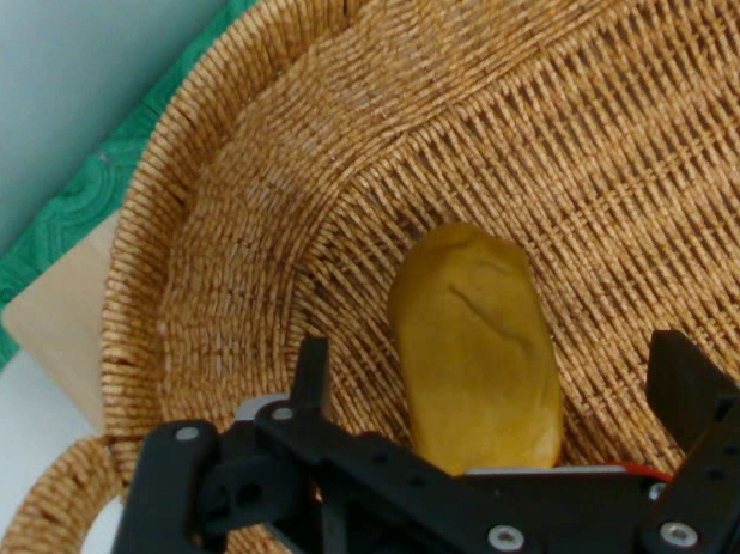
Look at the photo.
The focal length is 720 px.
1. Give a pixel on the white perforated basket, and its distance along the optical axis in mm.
This photo doesn't show any white perforated basket.
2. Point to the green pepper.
I don't see the green pepper anywhere in the frame.
3. How far back from the lens is the yellow fruit in mm? Answer in a sentence.
The distance between the lens and the yellow fruit is 218 millimeters.
4. If I drew a straight line from the spot at (396, 123) to the spot at (607, 377), how long would it be in mm? Answer in a sentence.
From the spot at (396, 123) to the spot at (607, 377) it is 122 millimeters.
5. Depth estimate for the spot at (493, 455), please. Report lengths in mm. Answer in a sentence.
Measured from the camera, the spot at (493, 455) is 213 millimeters away.
